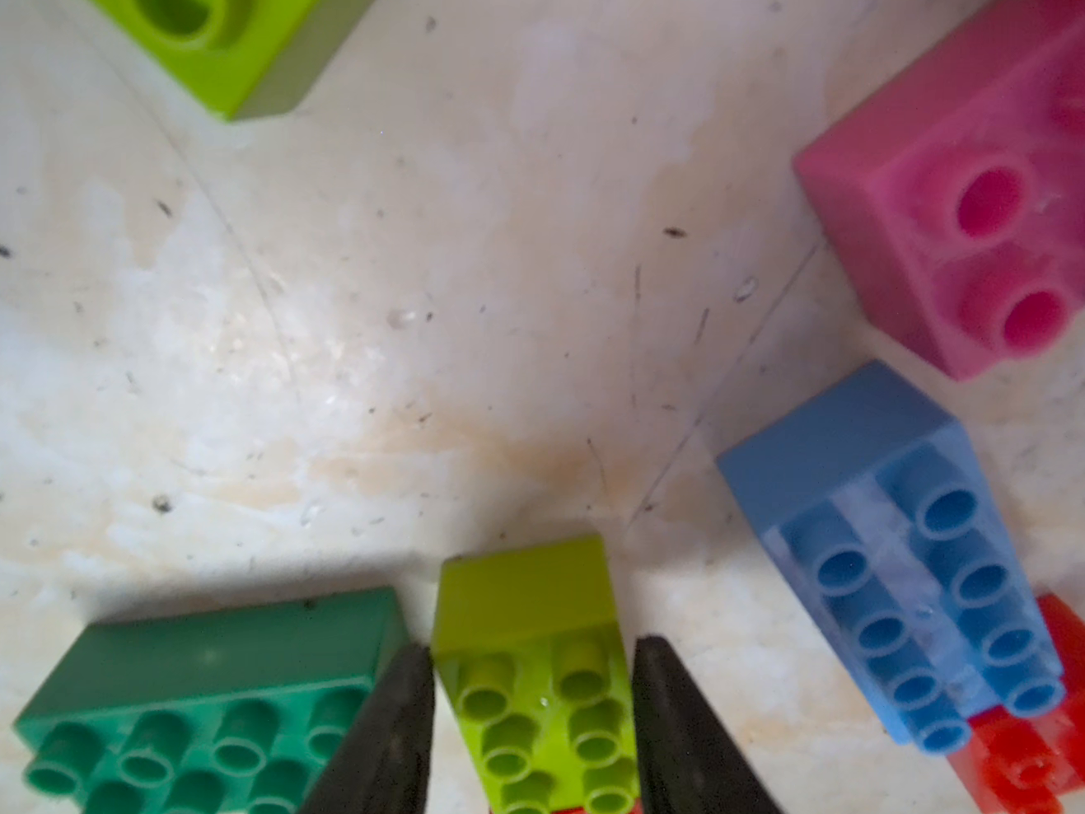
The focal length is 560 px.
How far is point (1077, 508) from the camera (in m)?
0.110
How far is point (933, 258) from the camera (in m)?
0.066
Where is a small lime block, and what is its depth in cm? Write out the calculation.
Location: (526, 599)
Edges: (510, 551), (557, 811)
Span in pixels = sqrt((557 - 510)**2 + (811 - 551)**2) = 264 px
Physical span ~ 4.7 cm
Distance = focal length * physical span / span in pixels = 560 * 4.7 / 264 = 10.0 cm
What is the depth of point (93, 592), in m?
0.108
